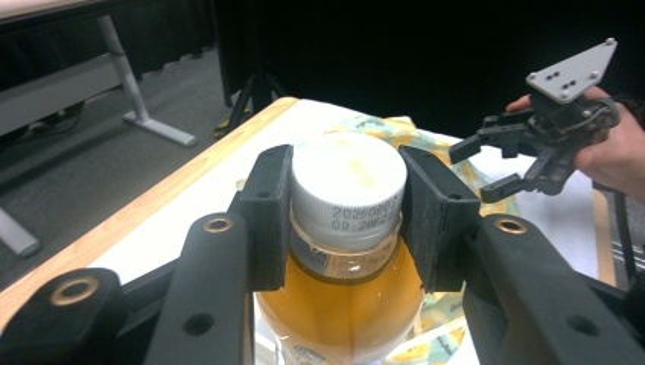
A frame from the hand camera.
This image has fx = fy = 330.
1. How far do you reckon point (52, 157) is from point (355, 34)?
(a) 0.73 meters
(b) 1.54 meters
b
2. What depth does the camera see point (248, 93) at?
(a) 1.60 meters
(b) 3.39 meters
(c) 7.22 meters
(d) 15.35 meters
a
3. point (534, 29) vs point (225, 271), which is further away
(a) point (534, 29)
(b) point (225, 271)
a
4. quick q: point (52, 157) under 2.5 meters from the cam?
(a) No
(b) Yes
b
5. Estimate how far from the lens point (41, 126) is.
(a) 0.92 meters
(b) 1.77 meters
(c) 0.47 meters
b
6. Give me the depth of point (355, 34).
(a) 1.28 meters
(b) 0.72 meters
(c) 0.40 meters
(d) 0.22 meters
a
